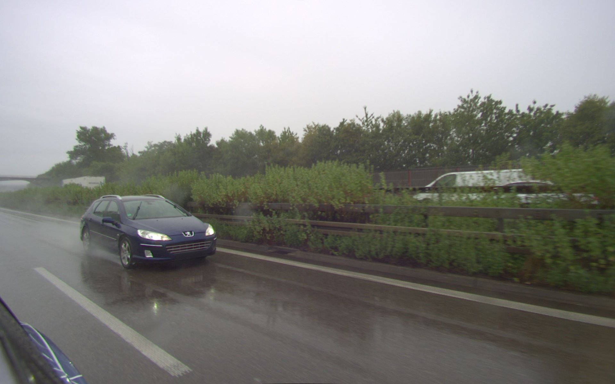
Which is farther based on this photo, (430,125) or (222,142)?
(222,142)

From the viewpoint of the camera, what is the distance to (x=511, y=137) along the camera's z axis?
79.1 ft

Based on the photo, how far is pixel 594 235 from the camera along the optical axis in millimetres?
4501

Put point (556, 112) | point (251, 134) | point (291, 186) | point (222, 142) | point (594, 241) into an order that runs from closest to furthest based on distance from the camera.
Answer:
point (594, 241)
point (291, 186)
point (556, 112)
point (251, 134)
point (222, 142)

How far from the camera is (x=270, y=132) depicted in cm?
4715

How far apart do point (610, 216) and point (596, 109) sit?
2364 cm

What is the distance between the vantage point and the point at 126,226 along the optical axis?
7.78 meters

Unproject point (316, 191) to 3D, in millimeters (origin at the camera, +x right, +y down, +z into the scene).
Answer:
(376, 10, 8675)

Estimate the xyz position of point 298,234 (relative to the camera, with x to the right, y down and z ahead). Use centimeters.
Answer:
(-12, 107, 806)

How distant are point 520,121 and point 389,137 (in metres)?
10.8

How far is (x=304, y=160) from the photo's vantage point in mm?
44629

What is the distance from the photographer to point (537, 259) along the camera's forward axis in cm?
508

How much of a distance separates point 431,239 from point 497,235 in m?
1.06

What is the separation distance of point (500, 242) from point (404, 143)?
26856mm

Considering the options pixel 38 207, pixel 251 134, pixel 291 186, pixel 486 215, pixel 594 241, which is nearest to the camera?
pixel 594 241

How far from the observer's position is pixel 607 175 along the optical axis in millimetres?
4685

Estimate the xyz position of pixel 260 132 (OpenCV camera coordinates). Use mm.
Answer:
(-6717, -9067, 50454)

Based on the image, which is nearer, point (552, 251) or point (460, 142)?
point (552, 251)

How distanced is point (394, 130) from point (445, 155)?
17.6ft

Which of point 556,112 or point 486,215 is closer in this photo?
point 486,215

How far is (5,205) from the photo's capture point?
4736 cm

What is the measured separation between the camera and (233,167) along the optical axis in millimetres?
46348

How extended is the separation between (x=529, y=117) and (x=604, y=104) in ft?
14.6
